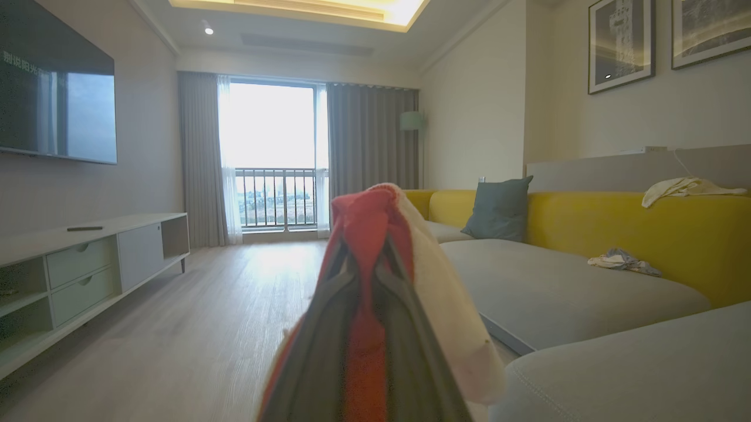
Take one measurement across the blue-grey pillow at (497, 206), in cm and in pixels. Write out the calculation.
Physical size ~ 35.2 cm
Edges: (474, 203), (527, 210)
Apparent size = sqrt((527 - 474)**2 + (210 - 203)**2) = 53 px
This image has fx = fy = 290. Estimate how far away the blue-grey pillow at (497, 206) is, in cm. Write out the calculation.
Distance = focal length * physical size / apparent size = 290 * 35.2 / 53 = 192.6 cm
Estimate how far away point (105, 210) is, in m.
1.719
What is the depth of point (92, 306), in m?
1.180
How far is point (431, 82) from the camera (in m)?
3.452
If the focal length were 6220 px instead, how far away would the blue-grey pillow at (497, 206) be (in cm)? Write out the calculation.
Distance = focal length * physical size / apparent size = 6220 * 35.2 / 53 = 4131.0 cm
